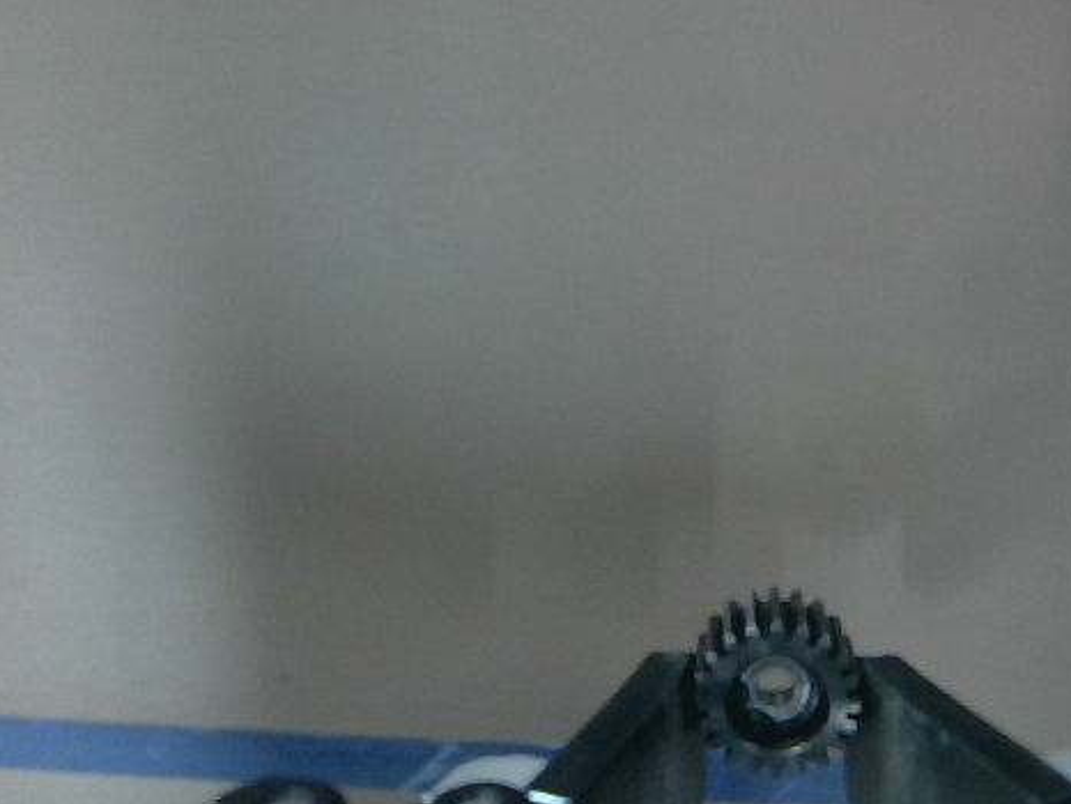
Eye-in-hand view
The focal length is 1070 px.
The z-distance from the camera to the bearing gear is 0.15 m.
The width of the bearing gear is 0.02 m.
